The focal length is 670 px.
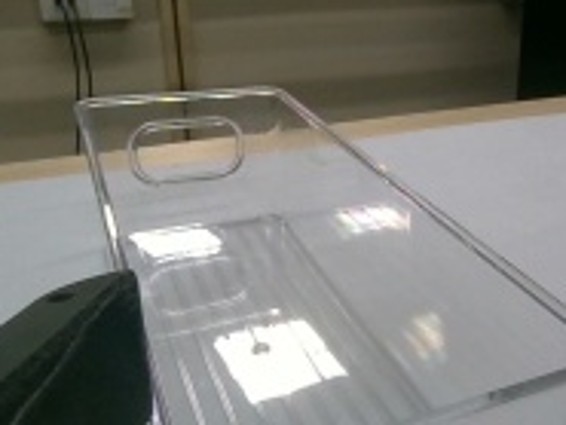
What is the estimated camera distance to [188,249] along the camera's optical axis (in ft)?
1.152

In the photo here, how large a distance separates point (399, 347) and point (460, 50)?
1.826 metres

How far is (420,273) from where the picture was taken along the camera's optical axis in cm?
22.2

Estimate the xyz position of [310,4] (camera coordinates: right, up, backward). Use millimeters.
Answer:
(75, 515, -1691)

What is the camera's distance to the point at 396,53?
1845 millimetres

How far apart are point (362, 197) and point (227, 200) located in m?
0.124

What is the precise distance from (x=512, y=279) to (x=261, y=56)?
157.3 cm

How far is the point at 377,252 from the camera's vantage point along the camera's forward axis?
25.4cm

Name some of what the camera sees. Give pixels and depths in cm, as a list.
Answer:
- bin (353,347): 26.8 cm

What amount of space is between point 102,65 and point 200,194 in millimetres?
1241

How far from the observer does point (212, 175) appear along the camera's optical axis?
36.2cm

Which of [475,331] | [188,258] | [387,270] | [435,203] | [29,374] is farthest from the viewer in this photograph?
[435,203]

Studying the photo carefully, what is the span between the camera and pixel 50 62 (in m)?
1.473

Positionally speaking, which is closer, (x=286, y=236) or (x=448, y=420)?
(x=448, y=420)

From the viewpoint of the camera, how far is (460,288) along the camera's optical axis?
197mm

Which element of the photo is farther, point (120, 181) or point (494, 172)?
point (494, 172)

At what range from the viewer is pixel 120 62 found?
5.037 feet

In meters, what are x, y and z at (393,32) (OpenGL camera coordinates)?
(0.304, 0.491, -1.815)
